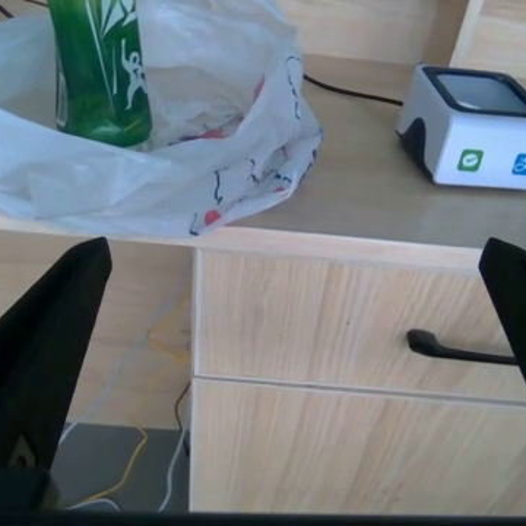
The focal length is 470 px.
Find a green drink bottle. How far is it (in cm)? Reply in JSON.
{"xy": [104, 108], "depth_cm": 33.1}
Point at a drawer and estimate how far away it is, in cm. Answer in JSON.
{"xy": [304, 320], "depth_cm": 36.6}
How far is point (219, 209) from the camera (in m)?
0.265
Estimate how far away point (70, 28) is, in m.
0.306
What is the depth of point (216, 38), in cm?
45.9
